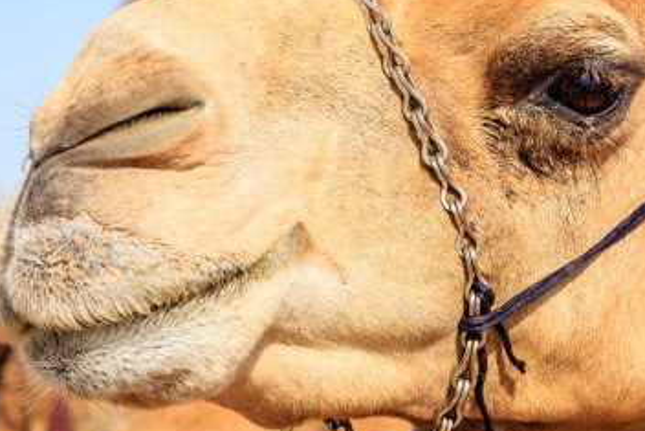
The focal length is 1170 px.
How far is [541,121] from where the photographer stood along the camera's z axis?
2.06 m

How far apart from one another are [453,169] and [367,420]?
3.28 feet

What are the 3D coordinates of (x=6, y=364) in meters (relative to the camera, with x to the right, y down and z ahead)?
(-1.06, 0.50, 4.01)

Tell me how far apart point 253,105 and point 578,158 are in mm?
616

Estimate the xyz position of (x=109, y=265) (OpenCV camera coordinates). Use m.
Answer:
(-0.31, 0.07, 1.74)

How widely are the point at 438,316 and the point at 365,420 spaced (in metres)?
0.92

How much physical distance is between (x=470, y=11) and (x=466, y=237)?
0.44m

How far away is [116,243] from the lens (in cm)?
174

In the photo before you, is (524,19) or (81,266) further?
(524,19)

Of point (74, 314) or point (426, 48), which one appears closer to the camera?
point (74, 314)

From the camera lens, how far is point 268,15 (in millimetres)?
1987

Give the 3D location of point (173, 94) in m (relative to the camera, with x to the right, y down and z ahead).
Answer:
(-0.22, -0.18, 1.79)

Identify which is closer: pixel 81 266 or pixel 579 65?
pixel 81 266

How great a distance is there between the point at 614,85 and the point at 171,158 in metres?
0.85

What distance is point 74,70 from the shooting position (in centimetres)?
189

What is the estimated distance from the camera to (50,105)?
1.84 m

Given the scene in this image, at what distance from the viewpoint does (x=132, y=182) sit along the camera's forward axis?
176cm

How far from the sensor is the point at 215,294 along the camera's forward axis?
5.87 feet

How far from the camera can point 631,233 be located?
2.12 meters

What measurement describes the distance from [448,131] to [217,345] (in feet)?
1.88

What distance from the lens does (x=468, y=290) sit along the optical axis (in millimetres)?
1957
